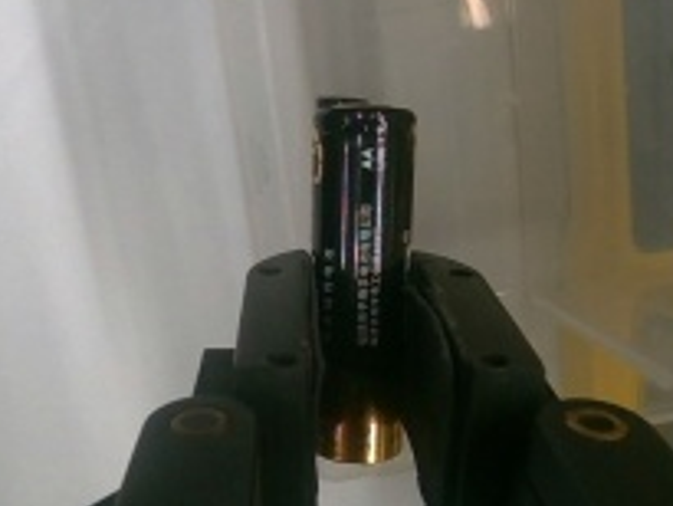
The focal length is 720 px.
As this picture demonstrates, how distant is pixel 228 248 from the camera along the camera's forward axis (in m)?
0.220

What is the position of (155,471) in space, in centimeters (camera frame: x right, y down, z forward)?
(-1.6, 2.0, 6.3)

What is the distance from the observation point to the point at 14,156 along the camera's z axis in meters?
0.201

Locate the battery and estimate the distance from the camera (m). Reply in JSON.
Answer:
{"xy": [362, 254], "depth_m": 0.103}

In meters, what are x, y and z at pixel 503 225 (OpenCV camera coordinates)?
(0.054, -0.009, 0.235)

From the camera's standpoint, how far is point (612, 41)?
210mm

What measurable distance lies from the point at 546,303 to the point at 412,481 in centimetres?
7.7

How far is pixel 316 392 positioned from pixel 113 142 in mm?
146

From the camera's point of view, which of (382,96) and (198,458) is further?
(382,96)

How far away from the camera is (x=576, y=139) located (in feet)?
0.742

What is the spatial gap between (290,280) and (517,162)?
5.85 inches

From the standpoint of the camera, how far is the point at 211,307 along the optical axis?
0.729 feet

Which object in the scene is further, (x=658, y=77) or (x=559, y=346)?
(x=559, y=346)

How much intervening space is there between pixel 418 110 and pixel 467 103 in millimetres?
16

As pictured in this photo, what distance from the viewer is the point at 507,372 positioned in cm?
7.9

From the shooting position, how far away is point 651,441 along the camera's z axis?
2.77 inches

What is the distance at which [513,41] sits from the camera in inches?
8.83

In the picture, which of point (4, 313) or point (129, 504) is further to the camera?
point (4, 313)
